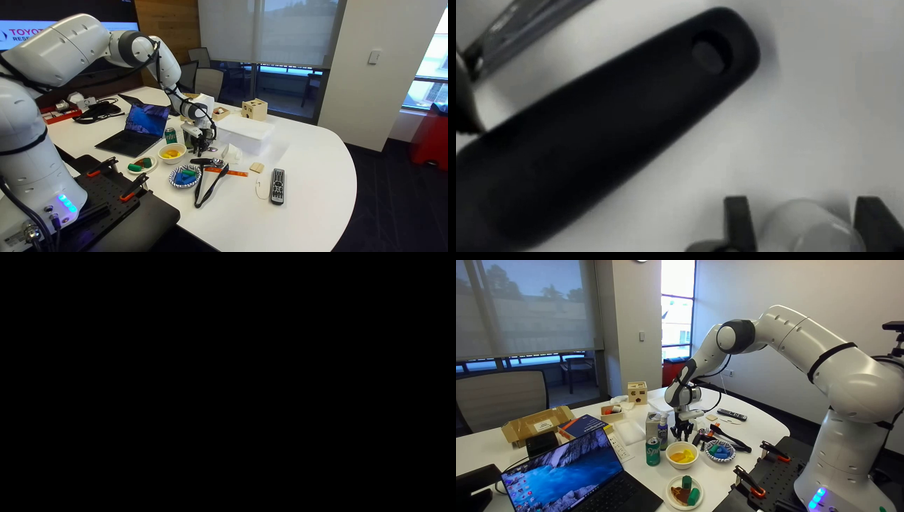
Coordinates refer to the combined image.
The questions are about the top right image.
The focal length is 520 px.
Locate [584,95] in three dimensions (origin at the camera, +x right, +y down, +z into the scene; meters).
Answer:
(-0.027, -0.009, 0.153)

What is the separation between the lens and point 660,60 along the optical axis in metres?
0.154

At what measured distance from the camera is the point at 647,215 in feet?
0.572

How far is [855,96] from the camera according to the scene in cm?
17.6

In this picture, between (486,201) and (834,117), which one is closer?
(486,201)

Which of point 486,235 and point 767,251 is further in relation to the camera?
point 767,251

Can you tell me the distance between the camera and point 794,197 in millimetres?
175

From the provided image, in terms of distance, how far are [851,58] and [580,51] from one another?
9.0cm

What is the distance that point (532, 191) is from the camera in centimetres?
14.8

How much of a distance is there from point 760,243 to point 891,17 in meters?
0.088

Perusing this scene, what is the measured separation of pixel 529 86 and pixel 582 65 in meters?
0.019

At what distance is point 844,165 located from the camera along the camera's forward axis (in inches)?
6.92

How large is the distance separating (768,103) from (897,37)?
4.9cm

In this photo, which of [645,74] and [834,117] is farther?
[834,117]

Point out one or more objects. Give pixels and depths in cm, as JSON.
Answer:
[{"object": "cap", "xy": [818, 247], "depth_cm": 14.3}]

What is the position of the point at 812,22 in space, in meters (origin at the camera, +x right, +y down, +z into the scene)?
(0.045, -0.034, 0.176)

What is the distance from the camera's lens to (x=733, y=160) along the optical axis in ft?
0.574

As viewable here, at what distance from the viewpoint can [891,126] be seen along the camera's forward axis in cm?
17.6
